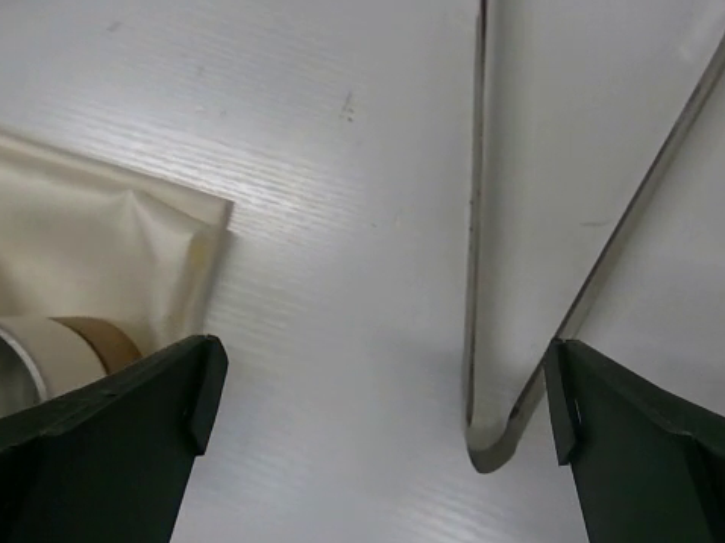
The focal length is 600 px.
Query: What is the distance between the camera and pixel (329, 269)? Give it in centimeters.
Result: About 27.1 cm
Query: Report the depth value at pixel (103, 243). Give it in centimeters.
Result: About 28.0 cm
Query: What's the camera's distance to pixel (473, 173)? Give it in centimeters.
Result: About 26.0 cm
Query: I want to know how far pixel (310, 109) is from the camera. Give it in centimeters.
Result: About 27.1 cm
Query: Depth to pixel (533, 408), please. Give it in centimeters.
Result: About 25.9 cm
